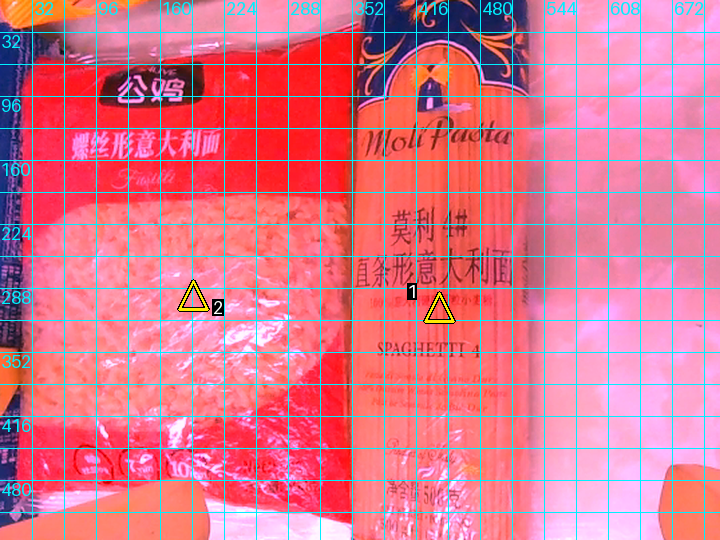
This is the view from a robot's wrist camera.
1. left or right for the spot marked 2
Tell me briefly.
It's left for the spot marked 2.
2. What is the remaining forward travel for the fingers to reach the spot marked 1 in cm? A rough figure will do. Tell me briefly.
Still 12 centimetres.
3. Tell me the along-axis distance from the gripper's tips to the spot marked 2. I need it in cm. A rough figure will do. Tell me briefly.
14 centimetres from the fingertips.
